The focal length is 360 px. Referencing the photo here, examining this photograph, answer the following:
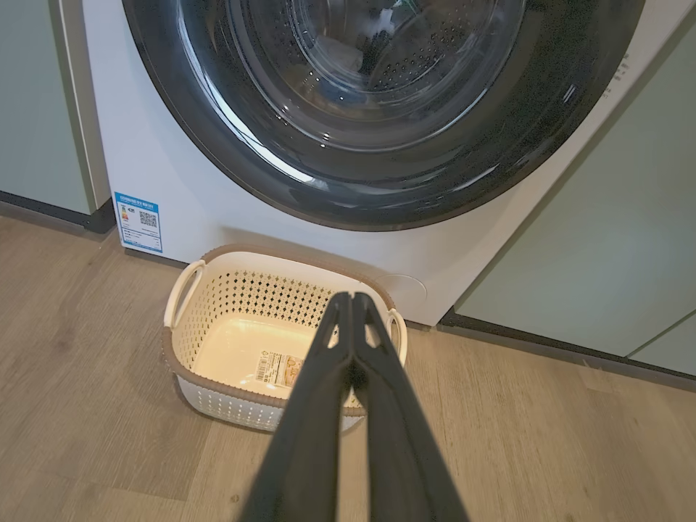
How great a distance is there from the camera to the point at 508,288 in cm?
59.3

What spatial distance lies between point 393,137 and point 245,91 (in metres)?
0.18

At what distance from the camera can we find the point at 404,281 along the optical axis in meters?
0.60

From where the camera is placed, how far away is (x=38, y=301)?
0.55 m

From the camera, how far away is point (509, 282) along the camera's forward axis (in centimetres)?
58.2

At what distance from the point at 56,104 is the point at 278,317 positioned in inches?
16.72

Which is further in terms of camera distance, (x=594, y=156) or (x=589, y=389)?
(x=589, y=389)

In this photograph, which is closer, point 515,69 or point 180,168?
point 515,69

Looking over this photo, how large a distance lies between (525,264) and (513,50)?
0.32 metres

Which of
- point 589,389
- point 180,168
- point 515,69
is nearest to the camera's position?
point 515,69

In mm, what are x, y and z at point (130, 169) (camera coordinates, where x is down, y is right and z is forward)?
(-129, -305, 496)

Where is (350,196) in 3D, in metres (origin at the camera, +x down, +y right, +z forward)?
(-0.082, 0.004, 0.449)

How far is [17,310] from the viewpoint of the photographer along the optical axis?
0.53 m

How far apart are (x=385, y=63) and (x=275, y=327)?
434mm

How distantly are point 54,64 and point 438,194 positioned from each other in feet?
1.58

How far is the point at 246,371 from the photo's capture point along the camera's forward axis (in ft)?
1.78

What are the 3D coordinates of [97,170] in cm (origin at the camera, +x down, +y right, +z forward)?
(-13.3, -36.7, 51.4)

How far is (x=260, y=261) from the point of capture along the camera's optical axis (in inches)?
21.43

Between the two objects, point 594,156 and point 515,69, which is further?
point 594,156

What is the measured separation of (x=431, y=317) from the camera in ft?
2.19

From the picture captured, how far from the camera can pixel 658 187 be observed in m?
0.44

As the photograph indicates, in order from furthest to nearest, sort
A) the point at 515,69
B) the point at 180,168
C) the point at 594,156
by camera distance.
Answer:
the point at 180,168 → the point at 594,156 → the point at 515,69

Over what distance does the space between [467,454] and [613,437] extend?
34.7cm
